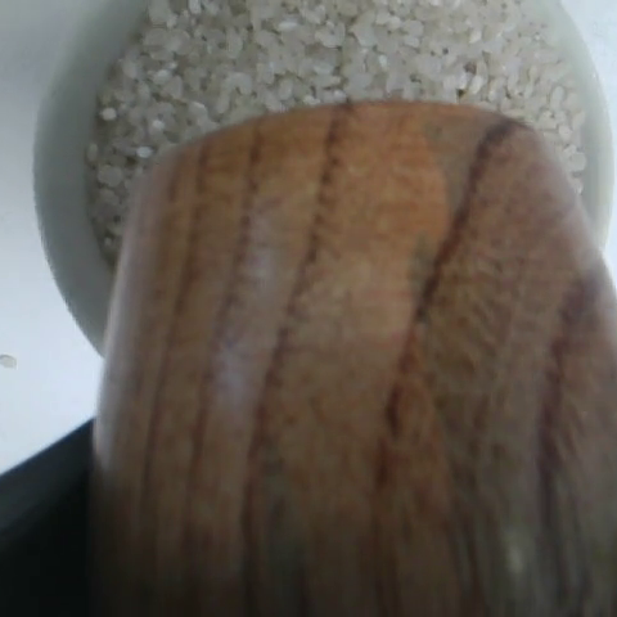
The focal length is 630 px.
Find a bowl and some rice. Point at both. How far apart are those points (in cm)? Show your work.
Bowl: pixel (81, 270), depth ≈ 12.9 cm
Rice: pixel (205, 64), depth ≈ 12.8 cm
Difference in the image plane ≈ 4.8 cm
Depth difference = 12.9 - 12.8 = 0.1 cm
Distance = √(difference in the image plane² + depth difference²) = √(4.8² + 0.1²) = 4.8 cm
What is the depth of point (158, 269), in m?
0.076
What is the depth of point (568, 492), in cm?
6.7
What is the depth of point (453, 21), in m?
0.132
